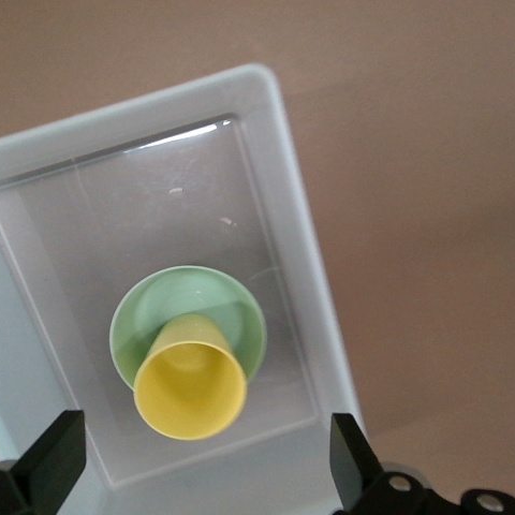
(1) Straight-line distance, gripper fingertips to the yellow cup, in cm? No need to be exact.
Solution: 19 cm
